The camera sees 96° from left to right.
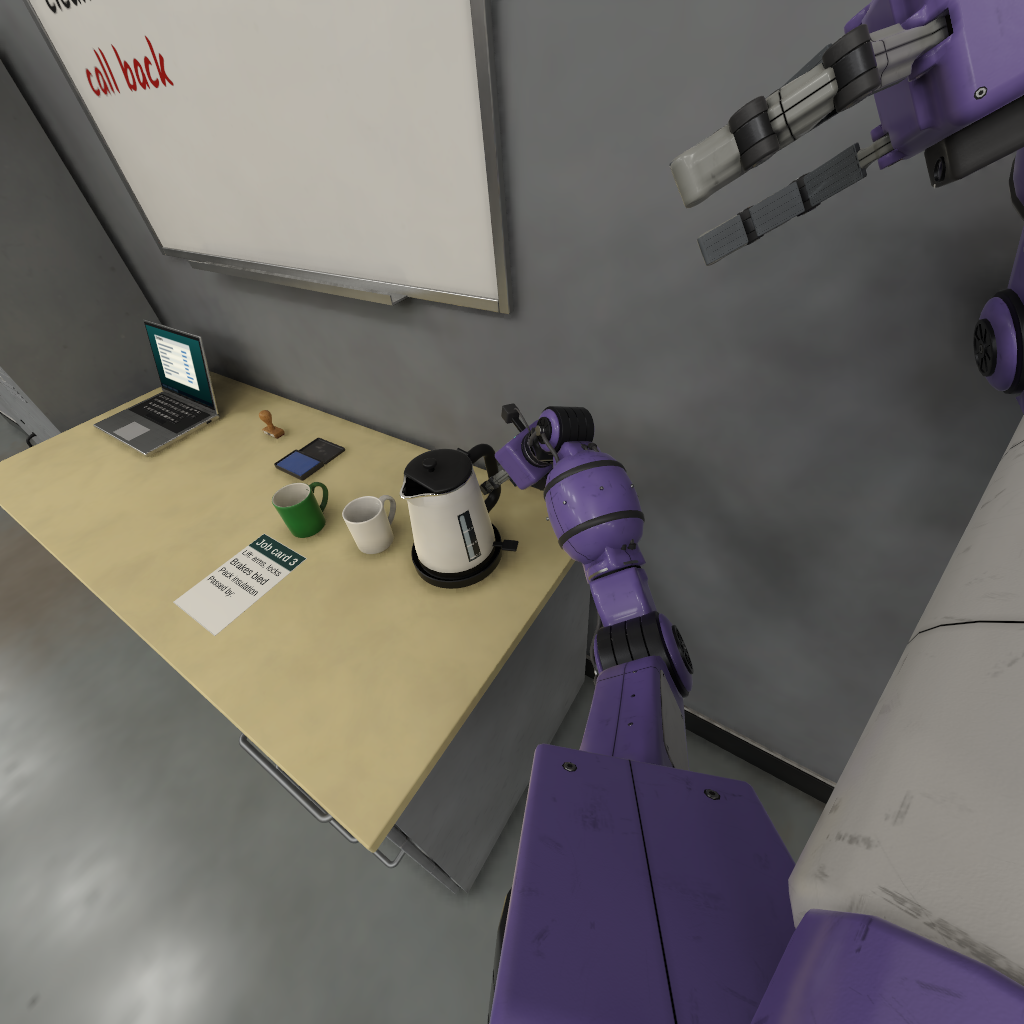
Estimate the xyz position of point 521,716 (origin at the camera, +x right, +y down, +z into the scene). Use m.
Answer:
(0.021, 0.451, 1.011)

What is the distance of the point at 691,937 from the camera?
0.471 ft

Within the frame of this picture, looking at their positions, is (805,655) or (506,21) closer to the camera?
(506,21)

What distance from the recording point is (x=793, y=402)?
64.7cm

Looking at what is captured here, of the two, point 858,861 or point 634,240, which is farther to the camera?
point 634,240

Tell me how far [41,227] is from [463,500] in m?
1.586

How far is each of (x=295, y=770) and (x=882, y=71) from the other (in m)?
0.859

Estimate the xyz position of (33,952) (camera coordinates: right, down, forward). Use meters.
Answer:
(-1.171, 1.078, 1.123)

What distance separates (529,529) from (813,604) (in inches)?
21.58

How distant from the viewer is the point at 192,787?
1.365 m

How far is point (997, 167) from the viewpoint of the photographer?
1.388 feet

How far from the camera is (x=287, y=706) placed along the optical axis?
728mm

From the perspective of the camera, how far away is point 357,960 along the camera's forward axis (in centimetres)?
106.7

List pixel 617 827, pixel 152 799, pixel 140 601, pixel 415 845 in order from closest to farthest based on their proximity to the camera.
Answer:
pixel 617 827 < pixel 415 845 < pixel 140 601 < pixel 152 799

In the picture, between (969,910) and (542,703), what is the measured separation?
3.735 ft

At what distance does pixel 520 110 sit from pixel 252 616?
36.07 inches

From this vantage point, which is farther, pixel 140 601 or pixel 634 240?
pixel 140 601

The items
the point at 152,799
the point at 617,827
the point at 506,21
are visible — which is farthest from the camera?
the point at 152,799

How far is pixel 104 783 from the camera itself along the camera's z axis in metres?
1.392

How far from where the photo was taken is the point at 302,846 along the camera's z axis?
1236 millimetres

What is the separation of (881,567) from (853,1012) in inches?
33.59

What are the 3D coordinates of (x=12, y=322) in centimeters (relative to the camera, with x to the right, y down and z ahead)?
(-144.2, -54.7, 132.5)

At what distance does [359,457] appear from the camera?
3.931 ft
